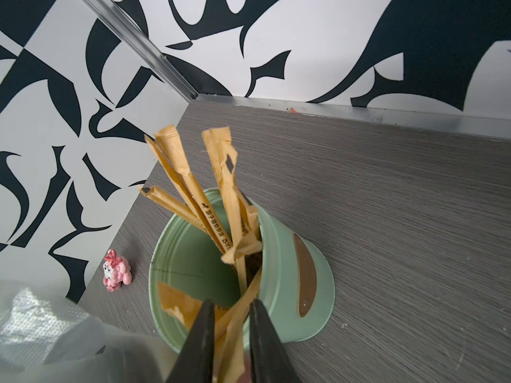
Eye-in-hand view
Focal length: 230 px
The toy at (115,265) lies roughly 0.41 m from the fingertips.
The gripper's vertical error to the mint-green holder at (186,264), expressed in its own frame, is 0.07 m down.
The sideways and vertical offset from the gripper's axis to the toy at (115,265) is 0.22 m left and 0.24 m down.
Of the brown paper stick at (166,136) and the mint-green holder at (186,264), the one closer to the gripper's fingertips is the brown paper stick.
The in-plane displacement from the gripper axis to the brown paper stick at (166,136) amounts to 0.04 m left and 0.05 m up.
